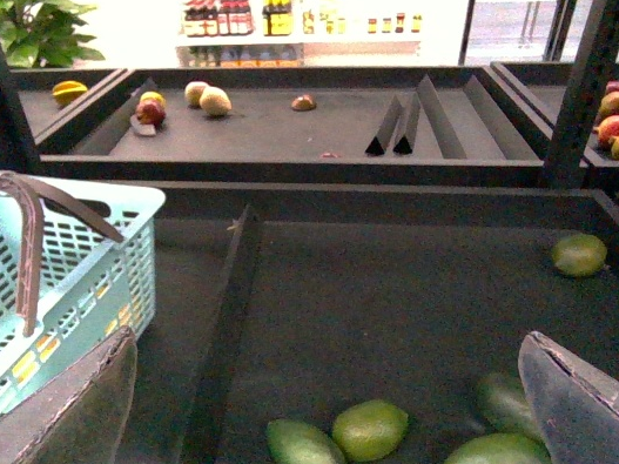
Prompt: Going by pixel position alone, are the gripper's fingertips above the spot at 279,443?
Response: yes

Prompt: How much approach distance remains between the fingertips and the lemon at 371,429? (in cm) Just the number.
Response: 24.7

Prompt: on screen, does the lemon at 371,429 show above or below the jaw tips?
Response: below

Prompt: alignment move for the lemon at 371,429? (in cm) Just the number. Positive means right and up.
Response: [7.7, -34.3]

